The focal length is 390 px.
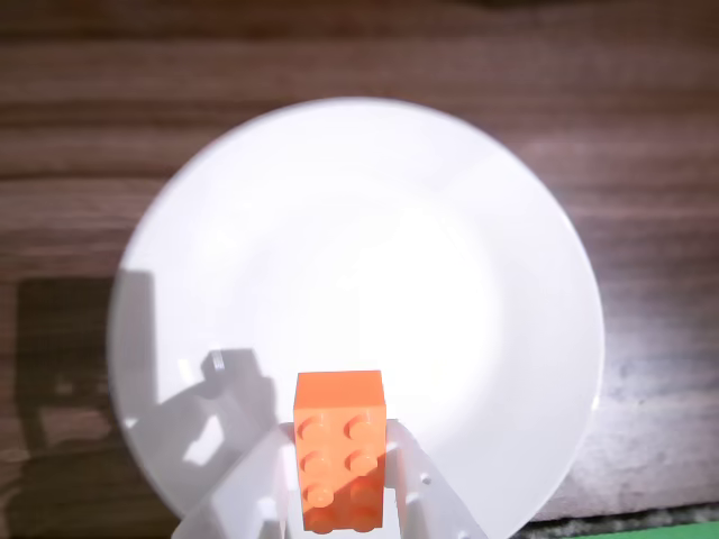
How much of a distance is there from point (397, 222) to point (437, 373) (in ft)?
0.226

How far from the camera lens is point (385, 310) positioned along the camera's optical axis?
0.165 meters

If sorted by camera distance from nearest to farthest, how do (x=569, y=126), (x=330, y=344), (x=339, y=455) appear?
1. (x=339, y=455)
2. (x=330, y=344)
3. (x=569, y=126)

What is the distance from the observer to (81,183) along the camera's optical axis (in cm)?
18.7

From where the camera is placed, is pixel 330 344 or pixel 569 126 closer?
pixel 330 344

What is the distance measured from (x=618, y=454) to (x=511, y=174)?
0.120 metres

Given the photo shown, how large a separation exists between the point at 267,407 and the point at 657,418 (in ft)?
0.514

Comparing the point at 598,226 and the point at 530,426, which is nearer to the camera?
the point at 530,426

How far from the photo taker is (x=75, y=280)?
0.175 meters

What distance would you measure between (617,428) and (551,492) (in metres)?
0.049

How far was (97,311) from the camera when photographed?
0.560ft

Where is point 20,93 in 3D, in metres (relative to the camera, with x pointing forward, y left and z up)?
(0.196, 0.156, 0.102)

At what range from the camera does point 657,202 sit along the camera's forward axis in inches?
7.27

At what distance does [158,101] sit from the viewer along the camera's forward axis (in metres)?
0.196

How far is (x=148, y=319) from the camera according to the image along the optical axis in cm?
15.0

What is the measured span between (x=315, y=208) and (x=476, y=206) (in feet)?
0.237

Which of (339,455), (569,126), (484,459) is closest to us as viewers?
(339,455)

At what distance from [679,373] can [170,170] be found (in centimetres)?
24.2

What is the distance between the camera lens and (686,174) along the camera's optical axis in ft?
0.621

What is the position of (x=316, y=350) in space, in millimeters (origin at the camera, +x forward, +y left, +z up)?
(160, 5, -23)

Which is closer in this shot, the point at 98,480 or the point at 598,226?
the point at 98,480

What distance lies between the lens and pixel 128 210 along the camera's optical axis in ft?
0.598

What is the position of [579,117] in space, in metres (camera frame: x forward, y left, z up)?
(0.196, -0.126, 0.089)
